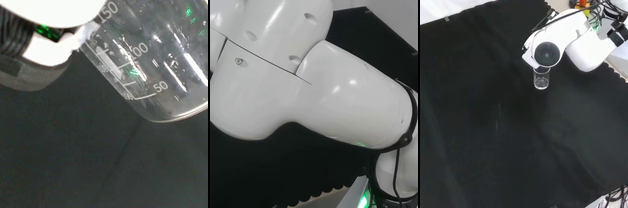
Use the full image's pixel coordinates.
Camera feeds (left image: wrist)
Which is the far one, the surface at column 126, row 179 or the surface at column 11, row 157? the surface at column 126, row 179
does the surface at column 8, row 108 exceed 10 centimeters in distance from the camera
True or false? true
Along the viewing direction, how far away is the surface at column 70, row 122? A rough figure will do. roughly 27 centimeters
